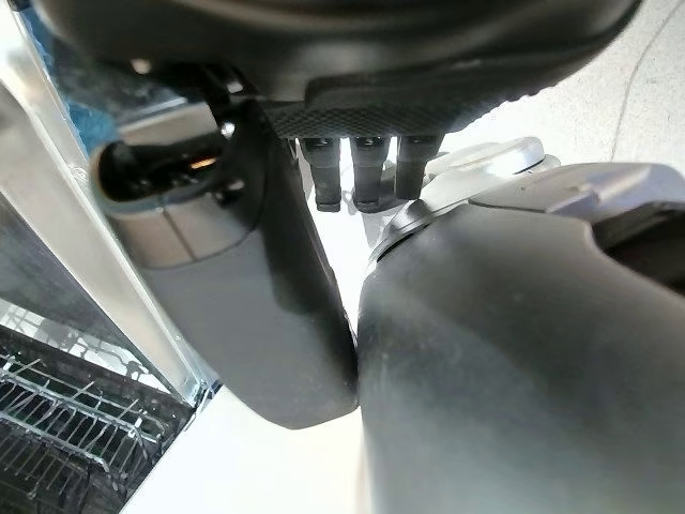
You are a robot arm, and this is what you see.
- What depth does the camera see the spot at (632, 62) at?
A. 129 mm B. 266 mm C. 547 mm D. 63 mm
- C
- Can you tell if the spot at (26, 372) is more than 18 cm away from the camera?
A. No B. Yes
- B
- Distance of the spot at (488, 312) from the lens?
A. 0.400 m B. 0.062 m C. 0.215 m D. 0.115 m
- B
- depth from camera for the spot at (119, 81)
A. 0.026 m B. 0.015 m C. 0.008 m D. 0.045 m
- D
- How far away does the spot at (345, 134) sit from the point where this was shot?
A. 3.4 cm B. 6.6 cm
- B
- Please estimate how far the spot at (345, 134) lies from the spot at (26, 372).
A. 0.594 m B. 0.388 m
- A
